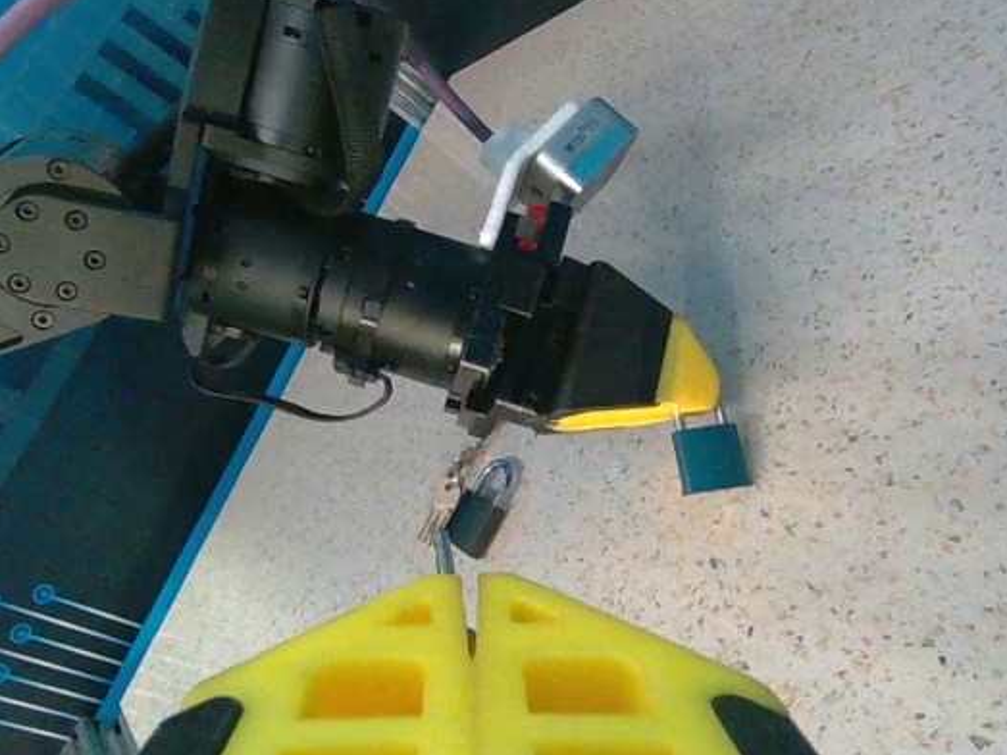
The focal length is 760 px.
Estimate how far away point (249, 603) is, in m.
0.56
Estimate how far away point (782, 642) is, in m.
0.25
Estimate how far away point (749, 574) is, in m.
0.27
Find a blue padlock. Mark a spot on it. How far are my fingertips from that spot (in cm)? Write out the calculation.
Where the fingertips would meet: at (474, 615), depth ≈ 9.3 cm
Blue padlock: at (713, 455), depth ≈ 28.3 cm
Forward = object depth - fingertip depth = 28.3 - 9.3 = 19.0 cm
Right of the fingertips ≈ 9.3 cm
Down from the fingertips ≈ 1.1 cm
Distance = √(forward² + right² + down²) = √(19.0² + 9.3² + 1.1²) = 21.2 cm
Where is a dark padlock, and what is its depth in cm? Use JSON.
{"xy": [484, 524], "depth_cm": 37.8}
